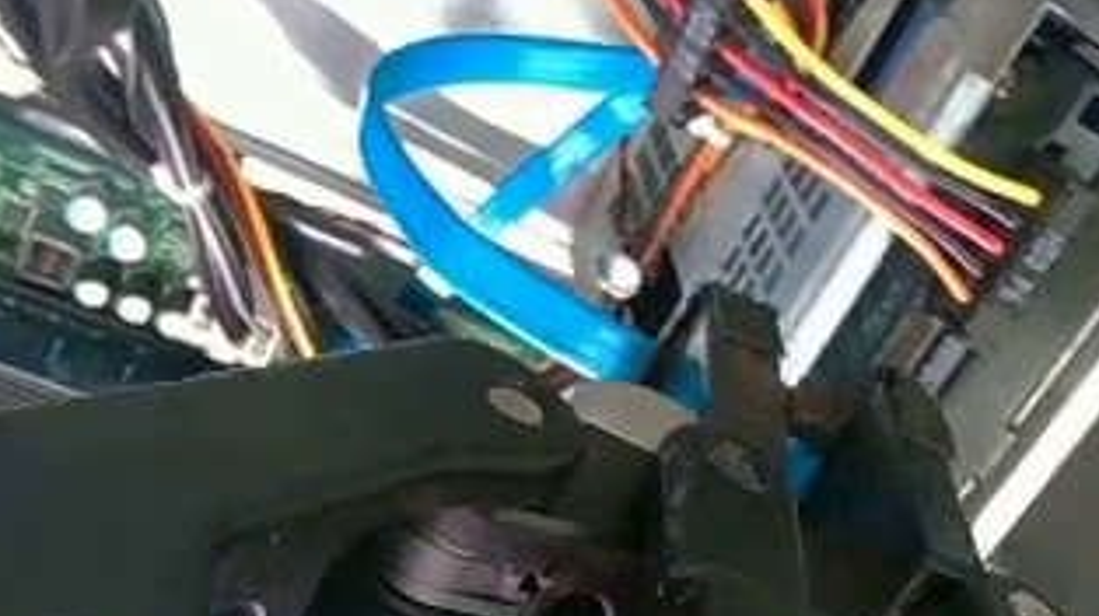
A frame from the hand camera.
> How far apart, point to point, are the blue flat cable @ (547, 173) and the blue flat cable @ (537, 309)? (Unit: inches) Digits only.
4.1
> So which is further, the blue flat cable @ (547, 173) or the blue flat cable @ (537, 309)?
blue flat cable @ (547, 173)
